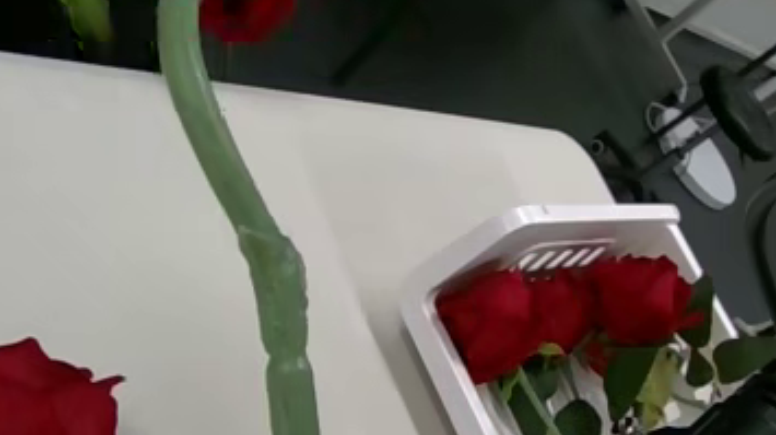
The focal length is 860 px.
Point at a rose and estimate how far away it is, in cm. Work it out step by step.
Position in the image: (628, 300)
Edge pixels: (597, 303), (689, 297)
Size in pixels = √((689 − 597)² + (303 − 297)²) = 92 px
Actual size ≈ 6.6 cm
Distance from the camera = focal length × actual size / size in pixels = 860 × 6.6 / 92 = 61.7 cm
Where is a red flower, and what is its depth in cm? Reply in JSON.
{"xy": [20, 420], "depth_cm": 34.7}
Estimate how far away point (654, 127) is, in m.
3.280
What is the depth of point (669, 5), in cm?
396.9
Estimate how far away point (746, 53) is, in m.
4.456
